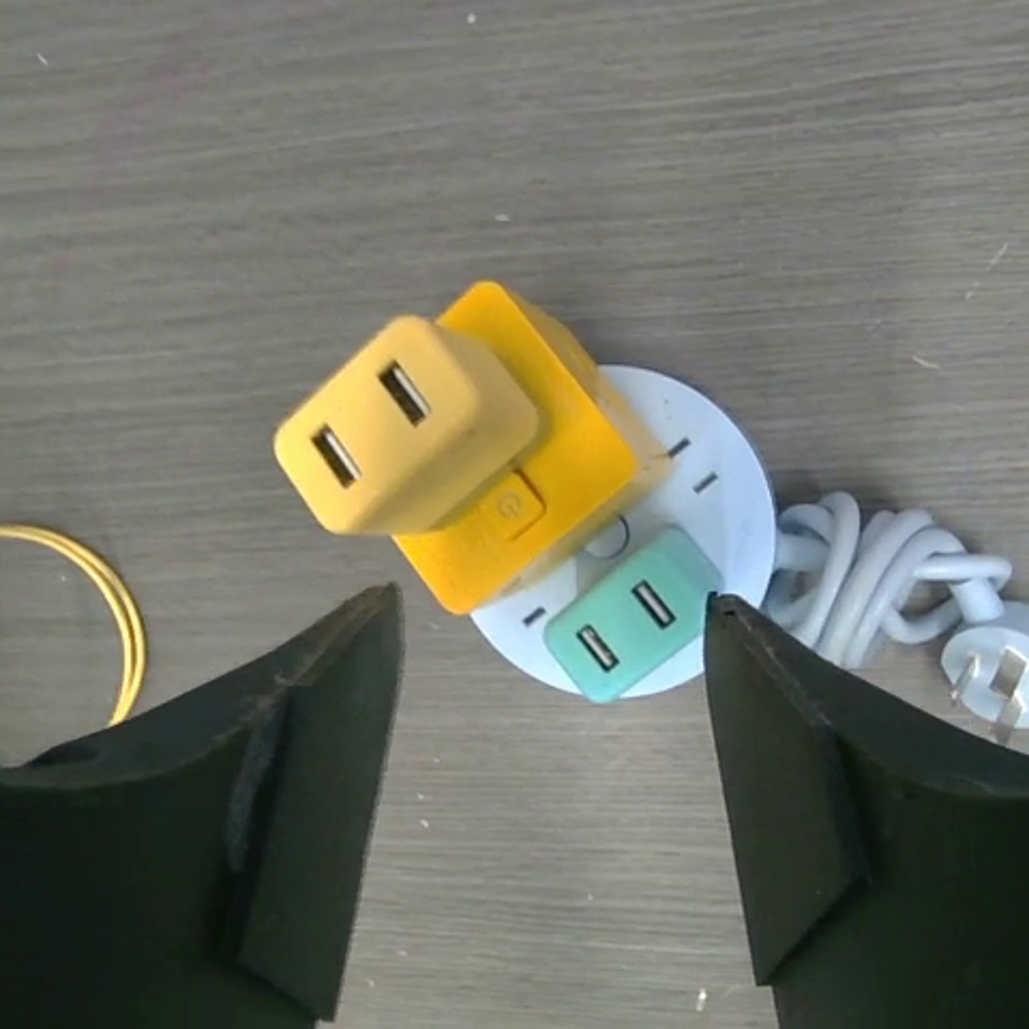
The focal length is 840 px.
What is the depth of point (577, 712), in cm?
29.2
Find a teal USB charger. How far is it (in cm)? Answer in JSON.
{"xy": [642, 612], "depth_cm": 20.3}
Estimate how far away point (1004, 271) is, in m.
0.258
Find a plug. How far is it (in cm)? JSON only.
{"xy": [1015, 665], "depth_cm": 24.2}
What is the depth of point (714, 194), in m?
0.267
